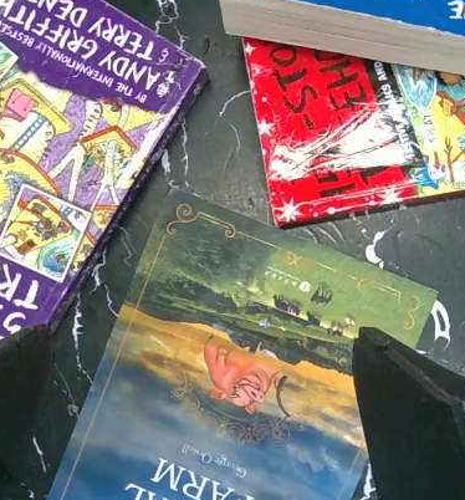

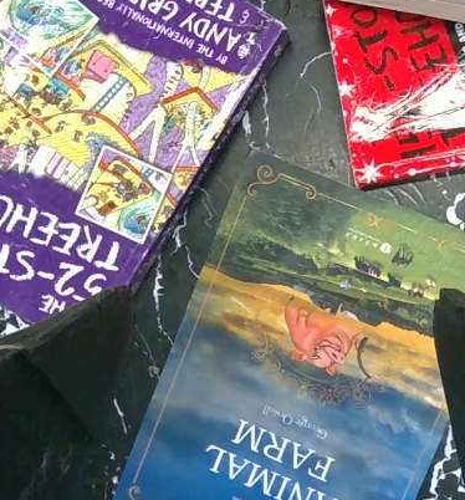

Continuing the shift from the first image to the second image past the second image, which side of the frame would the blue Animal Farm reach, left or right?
Right
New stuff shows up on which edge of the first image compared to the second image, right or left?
Right
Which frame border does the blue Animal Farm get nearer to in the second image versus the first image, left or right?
Right
